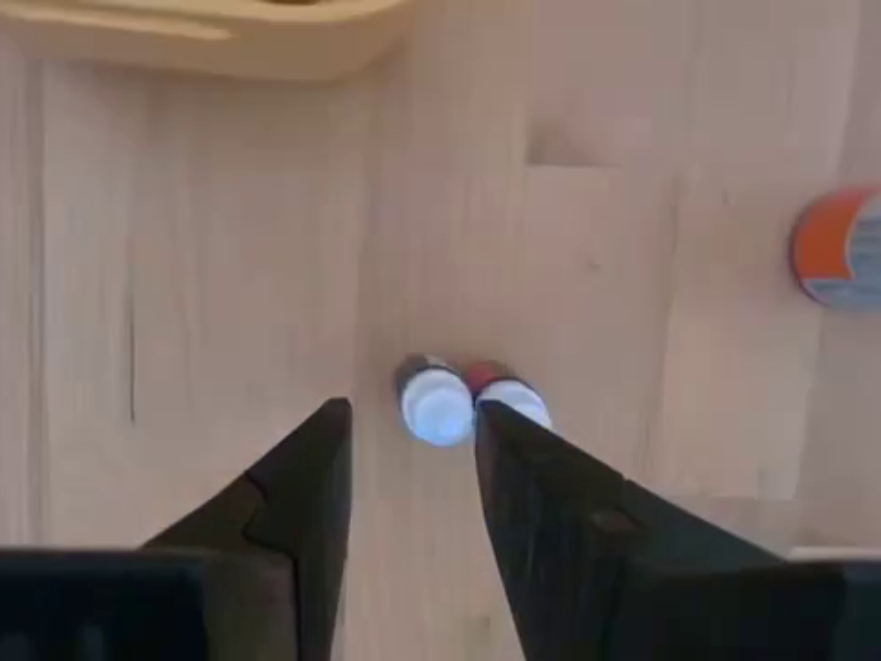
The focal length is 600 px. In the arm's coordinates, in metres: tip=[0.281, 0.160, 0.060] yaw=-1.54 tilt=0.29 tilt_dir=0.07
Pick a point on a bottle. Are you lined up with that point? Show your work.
Bottle: at (437, 410)
Going straight down, the gripper lands at: (404, 391)
Gap right in the picture ≈ 0.008 m
Gap up in the picture ≈ -0.004 m
Picture right, in the arm's axes = (cos(yaw), sin(yaw)) = (cos(-1.54), sin(-1.54)) = (0.031, -1.000)
Picture up, in the arm's axes = (-sin(yaw), cos(yaw)) = (1.000, 0.031)
Move = gap right · picture right + gap up · picture up = 0.008 · (0.031, -1.000) + (-0.004) · (1.000, 0.031) = (-0.004, -0.008) m
Goal = tip + move = (0.281, 0.160) + (-0.004, -0.008) = (0.277, 0.152) m
Distance to move = √((-0.004)² + (-0.008)²) = 0.009 m
Lined up (within 0.02 m)? 0.009 < 0.02, so yes
